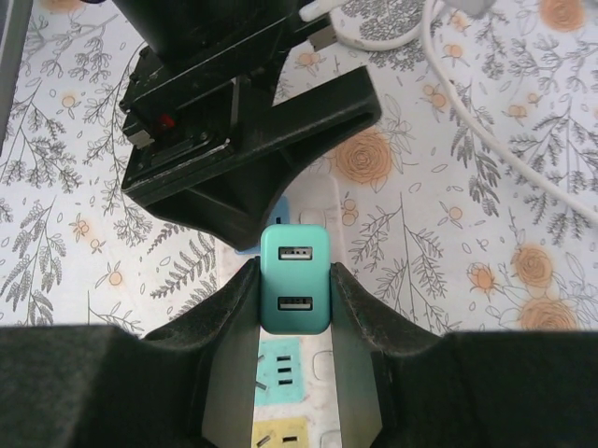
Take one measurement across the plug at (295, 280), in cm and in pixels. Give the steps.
Physical size ≈ 3.9 cm
Edge pixels: (295, 224), (295, 334)
Size in the image = 334 - 224 = 110 px
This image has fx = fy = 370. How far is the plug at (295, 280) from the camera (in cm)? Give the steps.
Distance from the camera = focal length * physical size / size in the image = 370 * 3.9 / 110 = 13.1 cm
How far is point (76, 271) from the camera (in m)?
0.239
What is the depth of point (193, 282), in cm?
24.2
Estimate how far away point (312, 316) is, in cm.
13.1
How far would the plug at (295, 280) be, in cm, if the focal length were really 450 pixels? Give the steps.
Distance from the camera = focal length * physical size / size in the image = 450 * 3.9 / 110 = 16.0 cm
